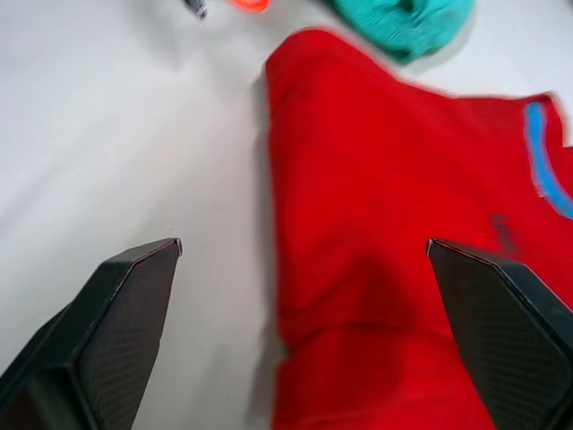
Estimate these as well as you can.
Pixel column 270, row 257 is how far from the camera in inches? Roughly is fine. -> 5
how far away is pixel column 537, row 283 from the camera in this shot
Measure in inches. Roughly is fine. -> 3
Checking: how far is pixel column 318, row 79 from my camera right now in inches? Roughly is fine. -> 7
